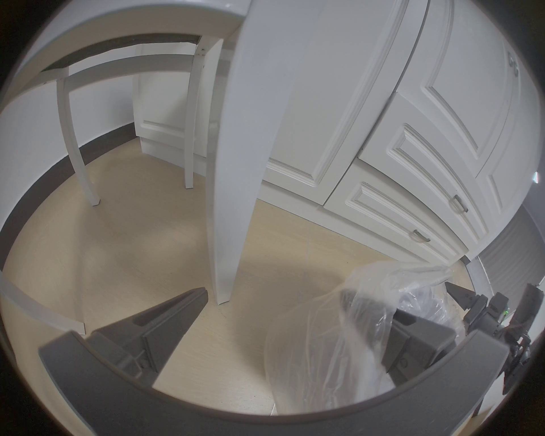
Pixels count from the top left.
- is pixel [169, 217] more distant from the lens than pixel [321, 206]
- No
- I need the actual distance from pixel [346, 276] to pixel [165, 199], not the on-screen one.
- Roughly 59.5 centimeters
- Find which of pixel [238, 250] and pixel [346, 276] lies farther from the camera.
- Pixel [346, 276]
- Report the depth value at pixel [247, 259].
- Roughly 35.0 centimeters
